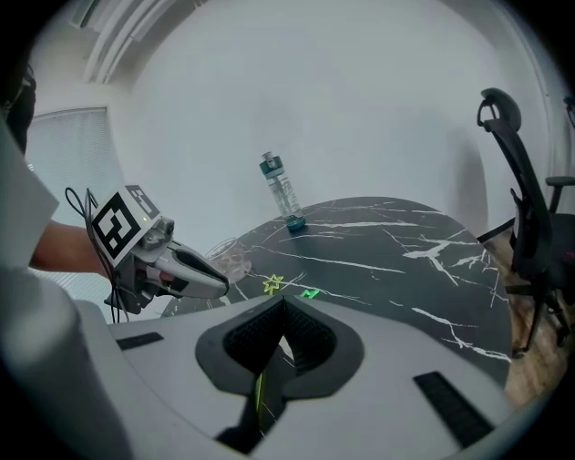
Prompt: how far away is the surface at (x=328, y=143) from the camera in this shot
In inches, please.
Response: 23.4 in, roughly.

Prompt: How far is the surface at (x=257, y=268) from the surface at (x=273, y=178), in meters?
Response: Looks like 0.265 m.

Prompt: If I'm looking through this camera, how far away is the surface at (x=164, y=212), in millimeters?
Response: 951 mm.

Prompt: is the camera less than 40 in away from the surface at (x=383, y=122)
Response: Yes

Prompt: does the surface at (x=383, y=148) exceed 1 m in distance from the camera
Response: No

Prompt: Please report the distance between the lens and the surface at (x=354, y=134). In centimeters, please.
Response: Roughly 54.5 cm.

